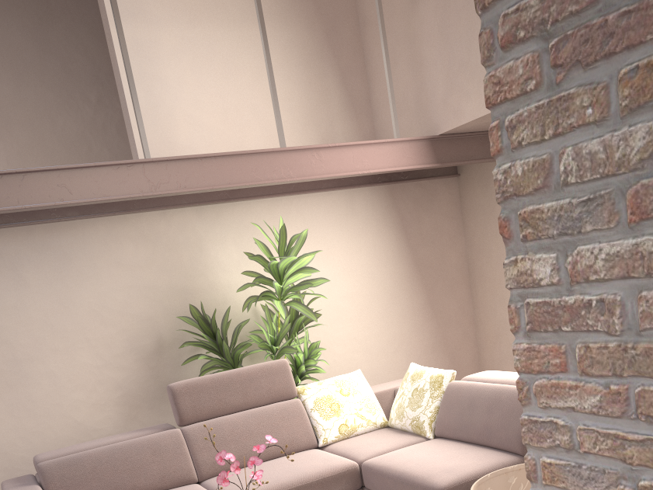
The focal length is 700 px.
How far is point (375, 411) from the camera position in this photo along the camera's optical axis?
445 cm

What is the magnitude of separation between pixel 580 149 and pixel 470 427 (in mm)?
2824

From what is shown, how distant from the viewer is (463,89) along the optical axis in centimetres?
507

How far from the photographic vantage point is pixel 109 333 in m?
4.89

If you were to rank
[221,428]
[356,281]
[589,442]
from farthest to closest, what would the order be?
1. [356,281]
2. [221,428]
3. [589,442]

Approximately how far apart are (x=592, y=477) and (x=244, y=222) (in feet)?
14.4

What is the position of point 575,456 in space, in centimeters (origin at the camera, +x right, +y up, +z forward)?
(46, -37, 122)

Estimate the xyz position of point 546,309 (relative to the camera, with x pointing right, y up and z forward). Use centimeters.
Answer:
(39, -11, 126)

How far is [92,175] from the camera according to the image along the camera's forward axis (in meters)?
4.29

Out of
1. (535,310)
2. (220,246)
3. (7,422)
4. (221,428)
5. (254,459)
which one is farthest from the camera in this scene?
(220,246)

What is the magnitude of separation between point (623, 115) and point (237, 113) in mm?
4682

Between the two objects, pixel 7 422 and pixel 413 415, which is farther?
pixel 7 422

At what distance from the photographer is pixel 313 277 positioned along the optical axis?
5.61 meters

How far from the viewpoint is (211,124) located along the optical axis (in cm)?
550

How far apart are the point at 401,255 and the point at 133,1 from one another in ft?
8.50

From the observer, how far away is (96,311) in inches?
192

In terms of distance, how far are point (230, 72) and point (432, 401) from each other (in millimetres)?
2885

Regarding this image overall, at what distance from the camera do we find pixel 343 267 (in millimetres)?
5738

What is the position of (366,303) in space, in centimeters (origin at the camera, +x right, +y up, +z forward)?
(33, -46, 580)

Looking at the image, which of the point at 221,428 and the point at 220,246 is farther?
the point at 220,246

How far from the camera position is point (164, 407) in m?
4.97

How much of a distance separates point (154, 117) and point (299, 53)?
4.10 ft

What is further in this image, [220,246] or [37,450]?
[220,246]
